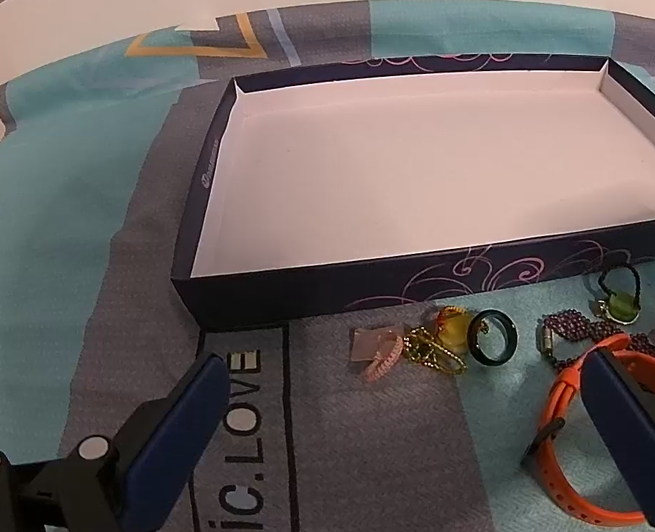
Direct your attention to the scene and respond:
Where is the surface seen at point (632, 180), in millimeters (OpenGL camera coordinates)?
(182, 50, -214)

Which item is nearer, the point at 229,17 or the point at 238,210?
the point at 238,210

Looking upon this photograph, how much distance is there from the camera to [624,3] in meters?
0.32

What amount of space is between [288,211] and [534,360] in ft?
0.46

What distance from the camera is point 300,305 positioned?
0.577 ft

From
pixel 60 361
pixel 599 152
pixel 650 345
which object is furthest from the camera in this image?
pixel 599 152

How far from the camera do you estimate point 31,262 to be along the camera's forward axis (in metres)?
0.23

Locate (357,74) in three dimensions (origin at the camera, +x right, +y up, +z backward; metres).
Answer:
(0.018, 0.134, -0.286)

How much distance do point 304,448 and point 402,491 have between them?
0.123ft

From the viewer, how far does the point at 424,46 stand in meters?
0.36

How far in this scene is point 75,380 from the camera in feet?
0.57

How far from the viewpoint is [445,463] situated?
13.6 centimetres

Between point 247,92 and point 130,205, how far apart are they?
114mm

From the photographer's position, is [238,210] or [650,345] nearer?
[650,345]

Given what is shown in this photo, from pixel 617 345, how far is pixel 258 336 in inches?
5.77

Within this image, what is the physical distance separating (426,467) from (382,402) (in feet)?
0.10

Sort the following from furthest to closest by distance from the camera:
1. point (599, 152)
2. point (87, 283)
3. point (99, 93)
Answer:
point (99, 93), point (599, 152), point (87, 283)

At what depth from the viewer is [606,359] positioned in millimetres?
87

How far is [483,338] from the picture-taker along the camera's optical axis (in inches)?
6.51

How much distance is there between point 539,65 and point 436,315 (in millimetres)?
229

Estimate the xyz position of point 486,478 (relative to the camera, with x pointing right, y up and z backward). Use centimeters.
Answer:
(5.1, -7.4, -13.0)

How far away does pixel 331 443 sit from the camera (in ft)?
0.48
